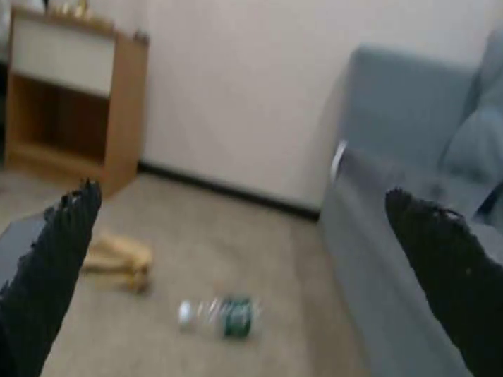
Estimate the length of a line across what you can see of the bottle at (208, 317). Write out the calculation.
True size ≈ 16.0 cm
Opposite edges: (177, 317), (253, 317)
Size in the image = 253 − 177 = 76 px
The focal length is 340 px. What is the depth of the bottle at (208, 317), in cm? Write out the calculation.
Depth = focal length × true size ÷ size in the image = 340 × 16.0 ÷ 76 = 71.6 cm
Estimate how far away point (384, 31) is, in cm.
136.1
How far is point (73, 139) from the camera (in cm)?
147.2
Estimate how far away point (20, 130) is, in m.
1.263
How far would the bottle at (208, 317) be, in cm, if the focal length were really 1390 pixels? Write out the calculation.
Depth = focal length × true size ÷ size in the image = 1390 × 16.0 ÷ 76 = 292.6 cm
